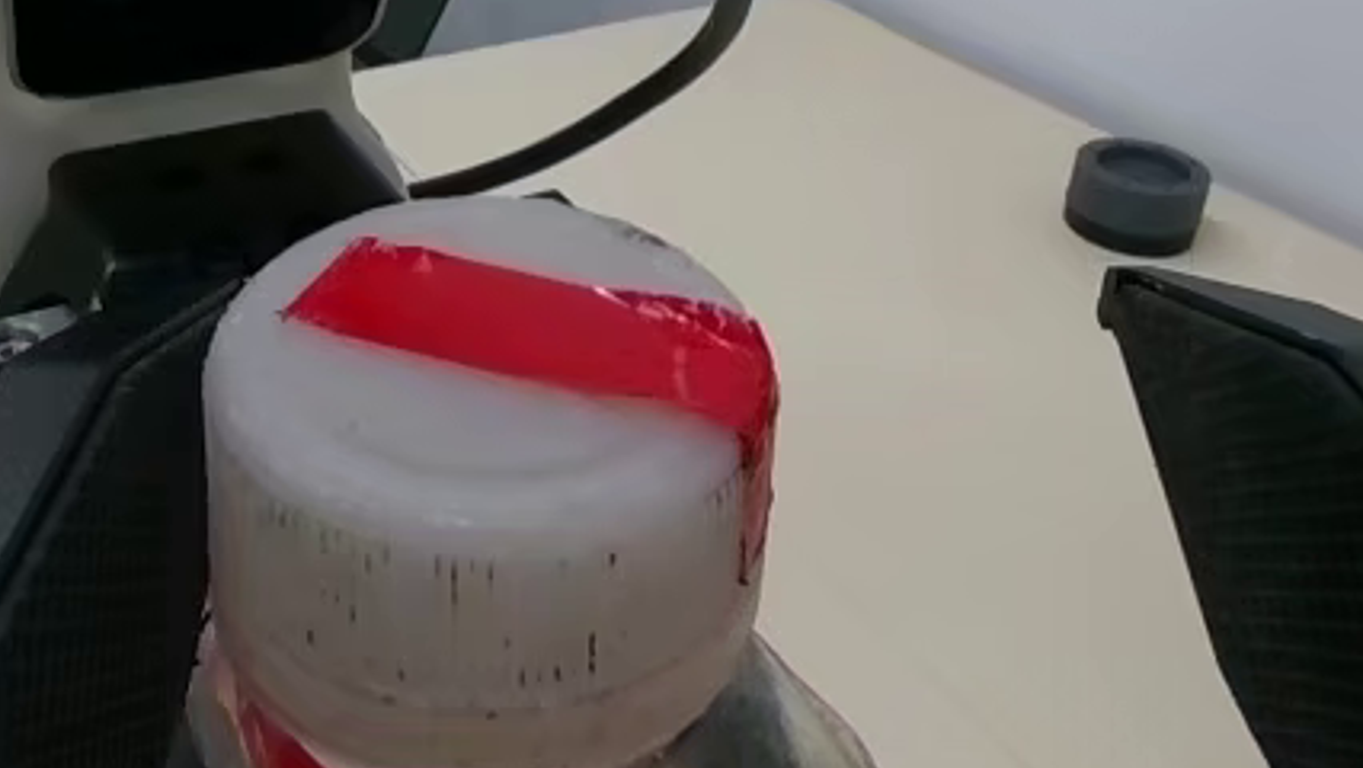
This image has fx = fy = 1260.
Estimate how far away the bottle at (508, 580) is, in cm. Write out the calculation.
Actual size ≈ 3.6 cm
Edges: (212, 580), (759, 580)
Apparent size = 759 - 212 = 547 px
Distance from the camera = focal length * actual size / apparent size = 1260 * 3.6 / 547 = 8.3 cm
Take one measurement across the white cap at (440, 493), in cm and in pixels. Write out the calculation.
Actual size ≈ 3.5 cm
Edges: (212, 501), (746, 483)
Apparent size = sqrt((746 - 212)^2 + (501 - 483)^2) = 534 px
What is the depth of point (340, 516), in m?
0.076
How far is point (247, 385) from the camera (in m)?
0.082
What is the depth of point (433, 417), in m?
0.081
